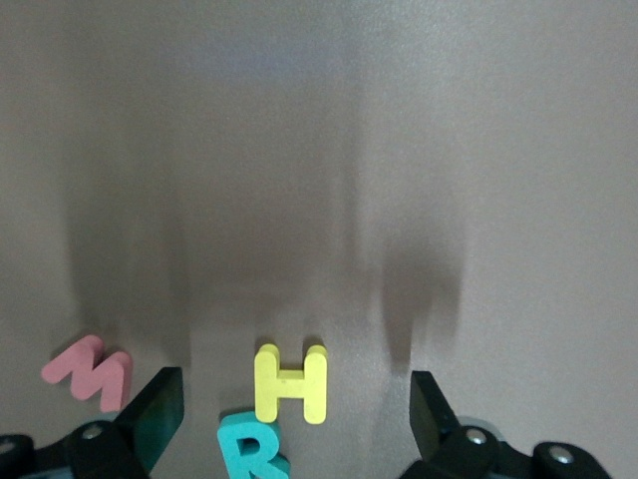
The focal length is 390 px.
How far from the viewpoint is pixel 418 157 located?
0.486 ft

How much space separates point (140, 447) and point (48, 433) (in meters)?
0.093

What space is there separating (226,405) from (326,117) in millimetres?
128

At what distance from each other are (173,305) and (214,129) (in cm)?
7.4

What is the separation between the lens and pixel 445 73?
5.62 inches

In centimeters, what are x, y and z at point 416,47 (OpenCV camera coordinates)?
(3.5, -7.2, 14.1)

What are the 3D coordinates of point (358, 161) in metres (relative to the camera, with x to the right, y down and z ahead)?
(0.014, -0.032, 0.149)

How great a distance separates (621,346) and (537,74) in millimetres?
116

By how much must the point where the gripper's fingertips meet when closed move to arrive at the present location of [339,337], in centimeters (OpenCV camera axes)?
(1.8, -2.3, -0.3)

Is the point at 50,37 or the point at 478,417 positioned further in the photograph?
the point at 478,417

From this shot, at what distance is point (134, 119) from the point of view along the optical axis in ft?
0.486

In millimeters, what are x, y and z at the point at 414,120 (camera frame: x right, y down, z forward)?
(35, -47, 146)

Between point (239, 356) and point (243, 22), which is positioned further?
point (239, 356)

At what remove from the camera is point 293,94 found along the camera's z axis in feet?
0.477

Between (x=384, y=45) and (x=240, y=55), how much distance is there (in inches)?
2.10

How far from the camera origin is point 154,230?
15.5 cm

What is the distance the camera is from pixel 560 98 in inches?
5.64

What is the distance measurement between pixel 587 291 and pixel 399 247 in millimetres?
79

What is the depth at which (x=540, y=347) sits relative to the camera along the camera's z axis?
0.160 metres

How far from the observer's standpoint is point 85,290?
6.31 inches

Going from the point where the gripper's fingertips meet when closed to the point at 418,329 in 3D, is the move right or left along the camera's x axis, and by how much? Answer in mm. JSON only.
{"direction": "right", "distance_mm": 50}

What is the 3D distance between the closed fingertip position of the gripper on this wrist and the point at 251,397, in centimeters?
2.1

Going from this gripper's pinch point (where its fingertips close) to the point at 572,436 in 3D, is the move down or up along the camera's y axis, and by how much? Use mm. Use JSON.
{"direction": "down", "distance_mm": 22}

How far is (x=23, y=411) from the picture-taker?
17.1 centimetres

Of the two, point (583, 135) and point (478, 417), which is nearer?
point (583, 135)
